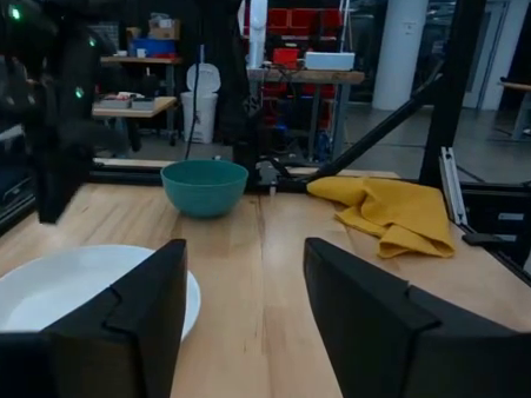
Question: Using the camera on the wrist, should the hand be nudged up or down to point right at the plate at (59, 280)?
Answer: In the camera picture, the vertical way to aim at the plate is down.

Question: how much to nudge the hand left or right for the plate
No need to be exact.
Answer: The off-center distance of the plate from the gripper centerline is 20 cm left.

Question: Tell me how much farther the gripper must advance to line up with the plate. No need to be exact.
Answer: Along the gripper's pointing direction, the plate lies ahead of the fingertips by 30 cm.

